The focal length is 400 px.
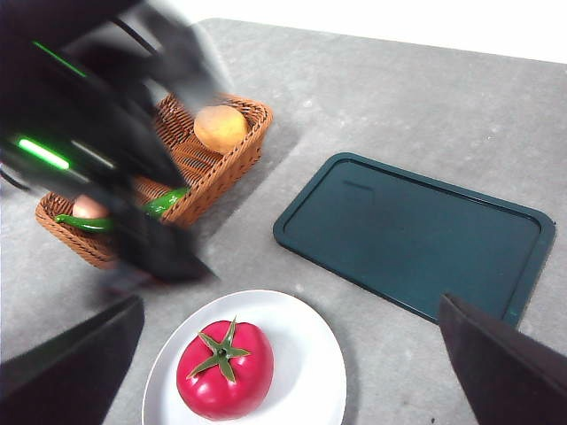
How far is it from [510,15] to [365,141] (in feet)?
0.915

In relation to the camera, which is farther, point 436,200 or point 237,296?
point 436,200

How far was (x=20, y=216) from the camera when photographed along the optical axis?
23.62 inches

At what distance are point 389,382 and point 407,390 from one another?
15 millimetres

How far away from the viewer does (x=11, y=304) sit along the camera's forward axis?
495mm

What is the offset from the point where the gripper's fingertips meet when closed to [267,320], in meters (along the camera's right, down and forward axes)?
(-0.024, 0.080, 0.279)

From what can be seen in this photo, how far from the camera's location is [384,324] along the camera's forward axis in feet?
1.249

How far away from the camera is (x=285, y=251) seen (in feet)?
1.503

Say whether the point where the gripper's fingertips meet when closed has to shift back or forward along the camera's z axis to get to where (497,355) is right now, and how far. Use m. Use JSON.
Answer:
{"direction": "back", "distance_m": 0.032}

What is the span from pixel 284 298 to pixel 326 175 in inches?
7.20

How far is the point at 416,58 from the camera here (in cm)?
64.3

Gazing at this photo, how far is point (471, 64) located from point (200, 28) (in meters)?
0.577

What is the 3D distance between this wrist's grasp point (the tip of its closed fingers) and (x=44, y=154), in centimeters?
18.6

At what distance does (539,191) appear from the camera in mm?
438

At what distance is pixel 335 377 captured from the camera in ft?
1.150

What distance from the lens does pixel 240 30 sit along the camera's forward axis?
837 mm

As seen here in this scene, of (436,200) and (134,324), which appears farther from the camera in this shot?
(436,200)

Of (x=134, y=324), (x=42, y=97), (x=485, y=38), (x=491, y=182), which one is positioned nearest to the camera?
(x=134, y=324)

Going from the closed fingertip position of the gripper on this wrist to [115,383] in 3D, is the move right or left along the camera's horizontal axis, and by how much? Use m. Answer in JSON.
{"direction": "left", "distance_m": 0.048}

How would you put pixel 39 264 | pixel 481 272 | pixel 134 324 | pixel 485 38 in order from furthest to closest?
1. pixel 485 38
2. pixel 39 264
3. pixel 481 272
4. pixel 134 324

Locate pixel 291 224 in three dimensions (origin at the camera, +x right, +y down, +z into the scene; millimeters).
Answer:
(2, 16, 476)

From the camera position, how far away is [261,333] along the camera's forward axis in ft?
1.158

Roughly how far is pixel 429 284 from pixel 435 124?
0.805 ft

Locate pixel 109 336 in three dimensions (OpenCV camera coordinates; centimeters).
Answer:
(-4.6, 3.2, 10.3)

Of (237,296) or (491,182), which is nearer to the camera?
(237,296)

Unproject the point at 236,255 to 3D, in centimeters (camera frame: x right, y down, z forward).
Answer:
(-6.3, 5.2, 46.9)

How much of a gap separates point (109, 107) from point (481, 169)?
408 millimetres
